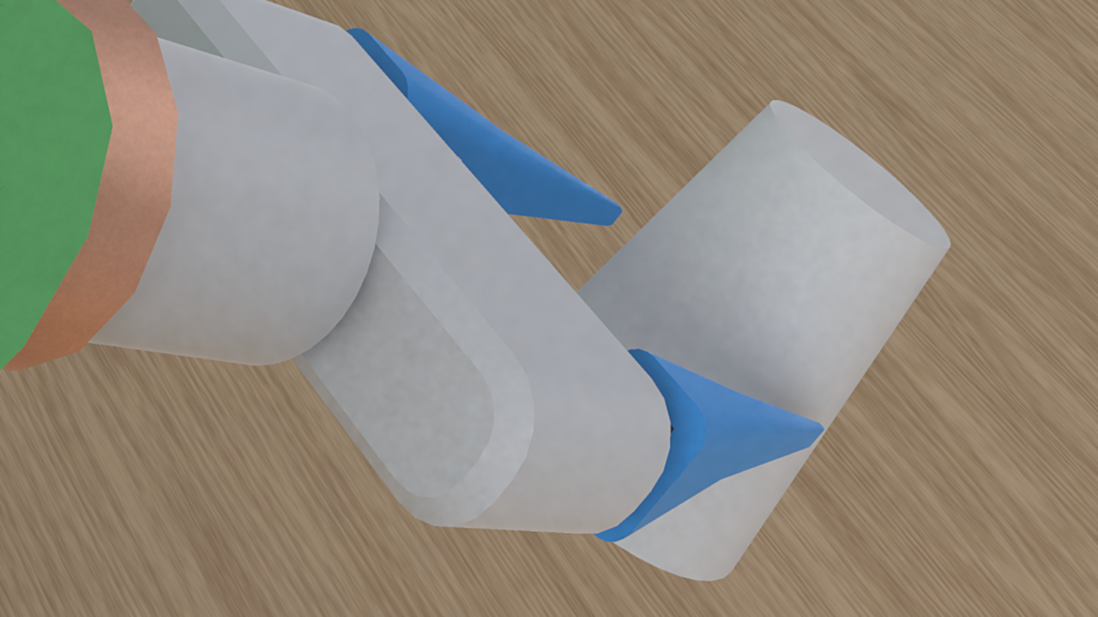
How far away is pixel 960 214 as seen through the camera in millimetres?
2252

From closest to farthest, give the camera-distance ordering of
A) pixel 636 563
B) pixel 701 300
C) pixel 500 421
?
pixel 500 421, pixel 701 300, pixel 636 563

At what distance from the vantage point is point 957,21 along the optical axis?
2538mm

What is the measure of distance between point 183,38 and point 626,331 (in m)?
0.144

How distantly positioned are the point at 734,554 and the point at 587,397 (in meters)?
0.169

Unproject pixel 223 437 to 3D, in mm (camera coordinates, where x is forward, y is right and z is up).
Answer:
(1821, -294, -117)

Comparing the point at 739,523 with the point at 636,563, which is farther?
the point at 636,563

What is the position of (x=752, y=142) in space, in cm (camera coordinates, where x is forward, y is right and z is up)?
(49.7, 5.0, 4.1)

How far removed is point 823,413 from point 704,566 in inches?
1.96

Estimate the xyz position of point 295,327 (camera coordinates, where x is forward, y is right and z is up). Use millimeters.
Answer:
(363, -46, -3)

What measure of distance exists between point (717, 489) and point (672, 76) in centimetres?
187.3

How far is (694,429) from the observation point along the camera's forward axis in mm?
397

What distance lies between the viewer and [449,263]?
14.63 inches

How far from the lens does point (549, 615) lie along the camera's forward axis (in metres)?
1.739

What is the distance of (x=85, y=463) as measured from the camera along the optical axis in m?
1.771

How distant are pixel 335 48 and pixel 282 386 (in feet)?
4.808

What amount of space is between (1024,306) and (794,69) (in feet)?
1.412

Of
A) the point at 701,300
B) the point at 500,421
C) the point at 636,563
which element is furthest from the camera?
the point at 636,563

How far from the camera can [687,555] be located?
1.668 feet

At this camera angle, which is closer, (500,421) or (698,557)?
(500,421)

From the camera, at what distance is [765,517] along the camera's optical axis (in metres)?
0.524

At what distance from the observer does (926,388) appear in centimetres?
203.4
